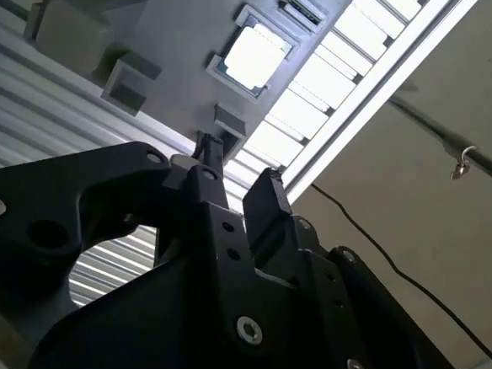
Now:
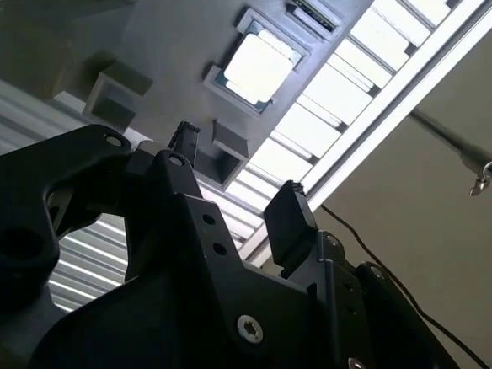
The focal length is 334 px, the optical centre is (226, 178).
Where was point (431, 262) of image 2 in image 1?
[426, 255]
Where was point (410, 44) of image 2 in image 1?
[388, 36]
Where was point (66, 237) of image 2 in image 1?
hidden
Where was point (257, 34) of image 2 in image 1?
[253, 27]
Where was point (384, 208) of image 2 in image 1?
[380, 202]
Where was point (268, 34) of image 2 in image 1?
[262, 27]
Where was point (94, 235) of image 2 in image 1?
hidden
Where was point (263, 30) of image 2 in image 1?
[258, 24]
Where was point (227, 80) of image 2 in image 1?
[226, 67]
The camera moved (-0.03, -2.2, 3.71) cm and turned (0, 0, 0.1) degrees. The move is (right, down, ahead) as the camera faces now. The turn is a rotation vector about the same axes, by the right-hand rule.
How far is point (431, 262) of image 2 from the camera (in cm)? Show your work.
In image 1: (426, 255)
Lens distortion: small
Corrected for the turn = (426, 255) rotated by (0, 0, -0.1) degrees = (426, 255)
Shift in y = 255 - 262 = -7 px, too small to triangulate
Depth by eye ≈ 151.2 cm
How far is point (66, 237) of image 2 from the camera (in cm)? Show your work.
In image 1: hidden, so can't triangulate
Depth by eye ≈ 36.6 cm
